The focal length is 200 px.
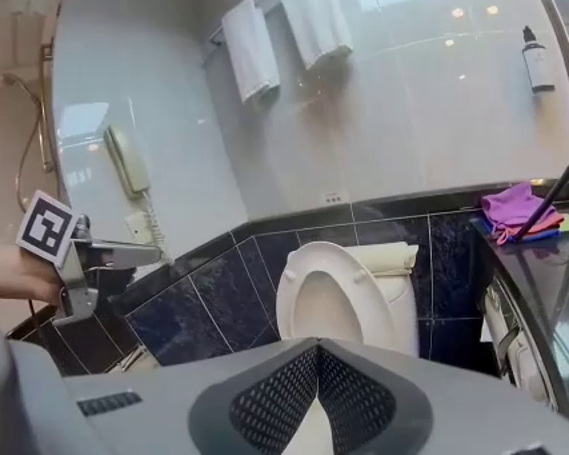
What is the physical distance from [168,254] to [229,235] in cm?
27.2

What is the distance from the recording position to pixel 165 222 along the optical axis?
60.8 centimetres

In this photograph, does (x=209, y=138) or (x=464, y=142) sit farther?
(x=209, y=138)

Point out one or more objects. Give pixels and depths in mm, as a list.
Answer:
- upright seat [333,290]: 503 mm

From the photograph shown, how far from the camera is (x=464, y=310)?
1.596ft

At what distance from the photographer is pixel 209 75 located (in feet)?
2.393

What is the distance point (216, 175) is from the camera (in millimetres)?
774

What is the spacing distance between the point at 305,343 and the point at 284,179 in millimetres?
654

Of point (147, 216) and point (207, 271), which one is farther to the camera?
point (207, 271)

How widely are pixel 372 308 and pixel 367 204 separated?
0.308m

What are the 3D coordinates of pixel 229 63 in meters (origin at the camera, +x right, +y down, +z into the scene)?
(-0.229, -0.622, 0.660)

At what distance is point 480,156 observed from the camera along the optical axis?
0.352 meters

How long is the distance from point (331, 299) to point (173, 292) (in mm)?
483

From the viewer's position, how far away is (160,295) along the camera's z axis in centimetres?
56.0

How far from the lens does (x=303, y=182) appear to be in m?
0.673

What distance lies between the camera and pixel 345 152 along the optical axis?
55.9 centimetres

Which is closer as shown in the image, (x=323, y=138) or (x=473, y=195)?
(x=473, y=195)

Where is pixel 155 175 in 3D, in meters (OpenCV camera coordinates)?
(-0.407, -0.162, 0.589)
